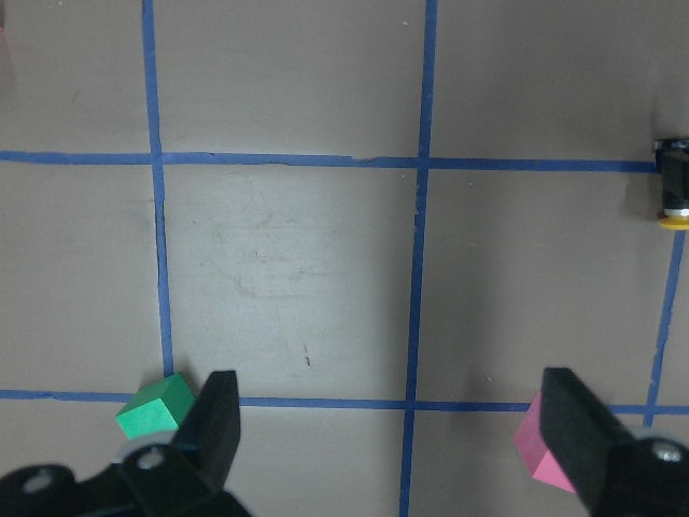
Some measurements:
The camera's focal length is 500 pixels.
Measured in the wrist cam image, the pink cube's vertical distance from the end effector's aim line is 20.7 centimetres down.
The camera is separated from the pink cube by 45.1 centimetres.
